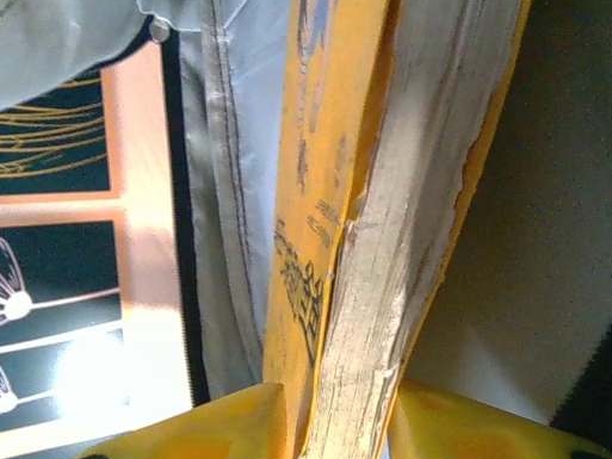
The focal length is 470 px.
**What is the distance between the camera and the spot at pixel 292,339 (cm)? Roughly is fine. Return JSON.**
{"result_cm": 10}

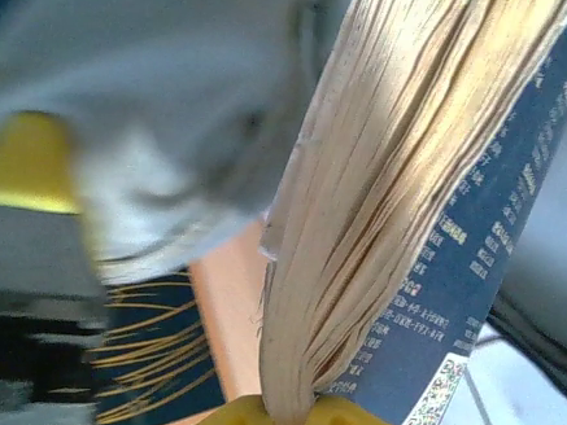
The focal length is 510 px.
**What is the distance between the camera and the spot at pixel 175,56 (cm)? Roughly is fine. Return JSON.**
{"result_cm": 20}

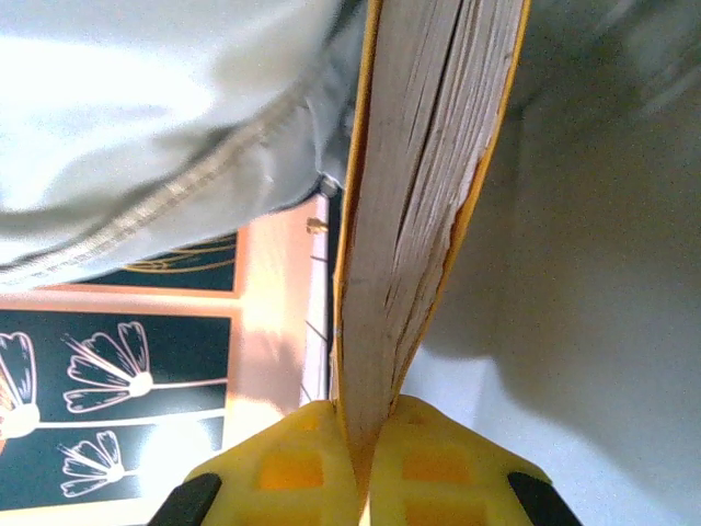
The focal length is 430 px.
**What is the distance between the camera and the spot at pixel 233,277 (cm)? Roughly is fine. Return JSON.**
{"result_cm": 72}

